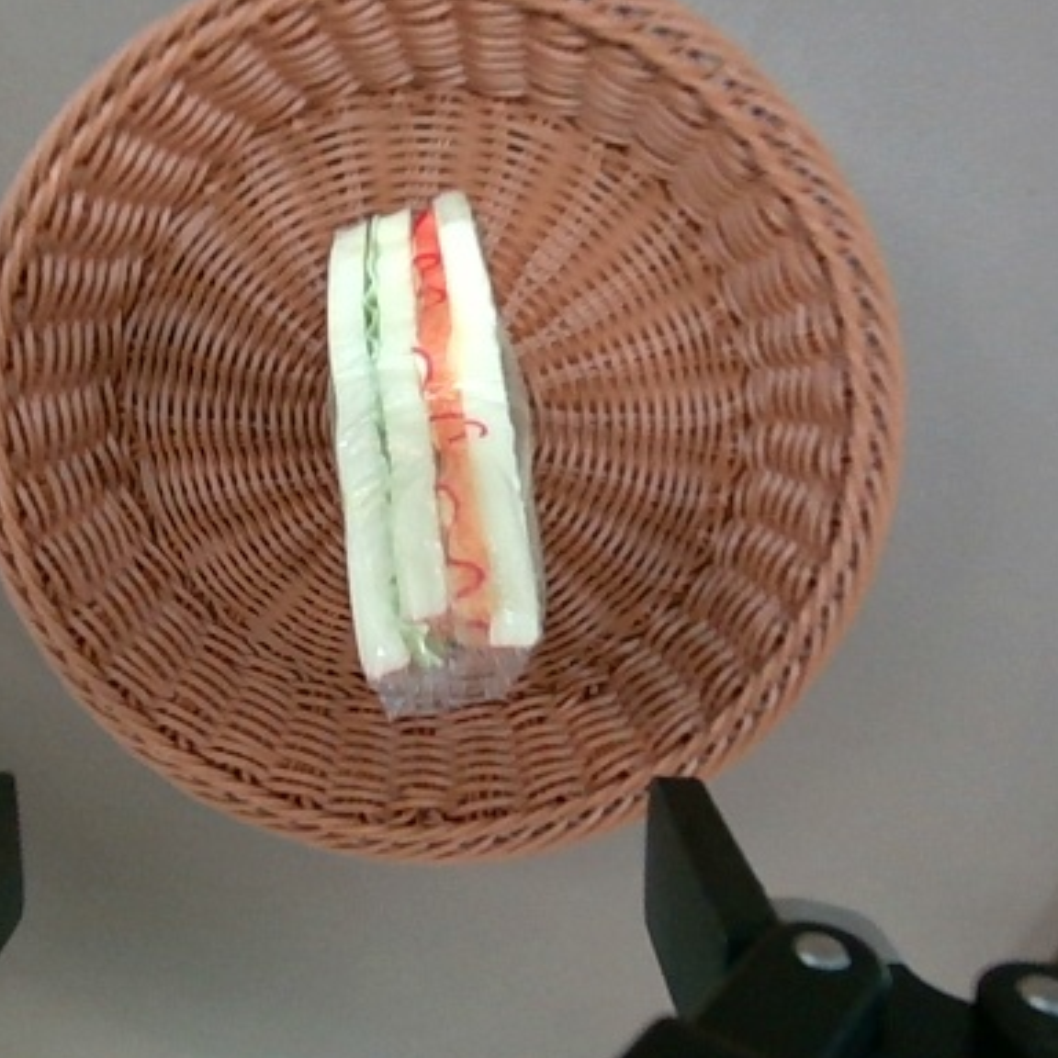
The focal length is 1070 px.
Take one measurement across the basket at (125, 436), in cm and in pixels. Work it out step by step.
True size ≈ 29.1 cm
Opposite edges: (21, 611), (843, 186)
Size in the image = √((843 − 21)² + (611 − 186)²) = 925 px
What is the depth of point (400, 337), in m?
0.30
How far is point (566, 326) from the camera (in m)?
0.36
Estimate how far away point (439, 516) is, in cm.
27.7
